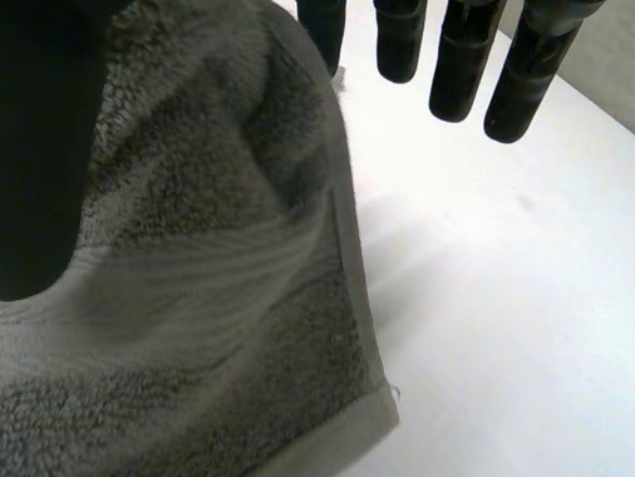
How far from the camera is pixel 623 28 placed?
1.951 ft

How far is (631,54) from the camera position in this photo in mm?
597

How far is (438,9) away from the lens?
2.085ft

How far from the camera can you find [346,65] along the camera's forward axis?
422 mm

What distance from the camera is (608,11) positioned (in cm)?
60.0

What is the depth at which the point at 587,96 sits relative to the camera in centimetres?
63.9

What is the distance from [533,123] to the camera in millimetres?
493

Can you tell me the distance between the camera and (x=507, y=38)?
669mm
